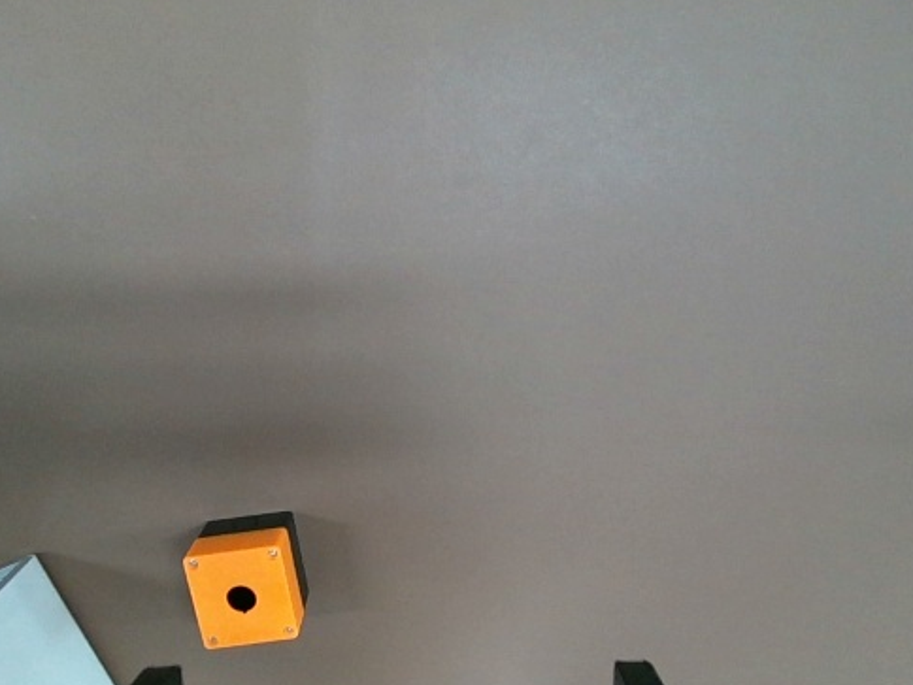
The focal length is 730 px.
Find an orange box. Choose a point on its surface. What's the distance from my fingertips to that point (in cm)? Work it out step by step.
Where the fingertips would meet: at (399, 674), depth ≈ 16.4 cm
Orange box: at (244, 567), depth ≈ 53.3 cm
Ahead = object depth - fingertip depth = 53.3 - 16.4 = 36.9 cm
Right of the fingertips ≈ -13.8 cm
Down from the fingertips ≈ 5.6 cm
Total distance = sqrt(ahead^2 + right^2 + down^2) = sqrt(36.9^2 + (-13.8)^2 + 5.6^2) = 39.8 cm
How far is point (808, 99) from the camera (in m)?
0.514
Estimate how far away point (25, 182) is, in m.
0.510
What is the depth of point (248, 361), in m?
0.552
